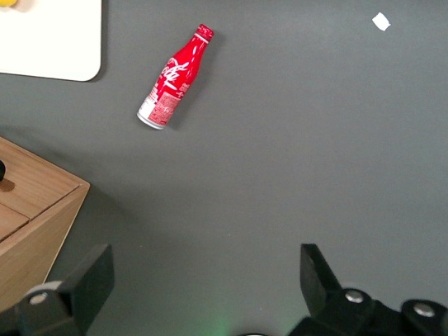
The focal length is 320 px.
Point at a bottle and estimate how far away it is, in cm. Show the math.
Pixel: (178, 76)
Edges: (147, 124), (208, 27)
Span in pixels = sqrt((208 - 147)^2 + (124 - 27)^2) = 115 px
Real span: about 18.6 cm
Distance from the camera = focal length * real span / span in pixels = 320 * 18.6 / 115 = 51.8 cm
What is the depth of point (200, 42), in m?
0.508
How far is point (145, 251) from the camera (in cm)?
63.6
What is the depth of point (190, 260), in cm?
63.7
